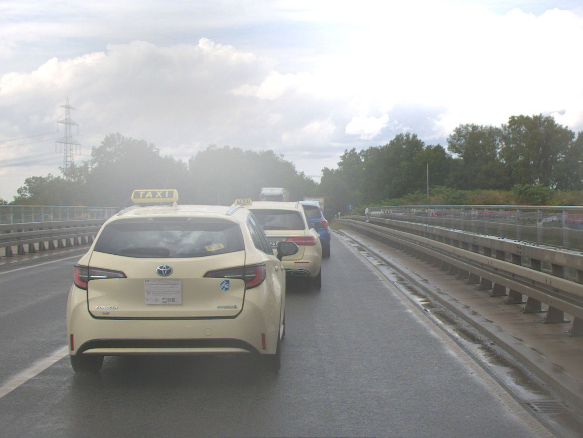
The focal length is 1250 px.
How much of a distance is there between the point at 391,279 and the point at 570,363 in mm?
12553

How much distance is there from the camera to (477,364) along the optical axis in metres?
11.4

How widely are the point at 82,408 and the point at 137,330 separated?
0.71 meters

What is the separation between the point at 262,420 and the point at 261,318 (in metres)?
1.28

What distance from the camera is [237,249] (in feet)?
32.6

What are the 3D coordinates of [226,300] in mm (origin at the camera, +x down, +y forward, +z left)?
(621, 9602, 502)

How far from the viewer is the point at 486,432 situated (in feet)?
26.6

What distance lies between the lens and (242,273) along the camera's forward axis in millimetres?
9694

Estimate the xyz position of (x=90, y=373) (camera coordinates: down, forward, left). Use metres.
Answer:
(1.25, 10.20, 1.64)

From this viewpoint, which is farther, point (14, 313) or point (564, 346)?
point (14, 313)

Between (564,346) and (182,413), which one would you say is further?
(564,346)

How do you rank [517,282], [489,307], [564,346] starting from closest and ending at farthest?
1. [564,346]
2. [517,282]
3. [489,307]

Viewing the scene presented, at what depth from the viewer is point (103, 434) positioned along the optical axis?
26.1 feet

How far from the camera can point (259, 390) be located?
9896 mm

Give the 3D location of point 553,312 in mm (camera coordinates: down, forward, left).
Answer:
(1116, 14926, -3137)

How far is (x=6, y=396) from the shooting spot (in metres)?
9.62

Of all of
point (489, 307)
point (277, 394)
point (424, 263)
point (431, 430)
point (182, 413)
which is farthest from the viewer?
point (424, 263)

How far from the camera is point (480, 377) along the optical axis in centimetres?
1047

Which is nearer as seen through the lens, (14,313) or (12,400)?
(12,400)

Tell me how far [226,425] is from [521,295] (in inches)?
326

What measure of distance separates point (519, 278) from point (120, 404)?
7308 mm

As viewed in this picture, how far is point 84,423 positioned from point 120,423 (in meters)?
0.77

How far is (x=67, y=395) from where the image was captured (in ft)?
31.6
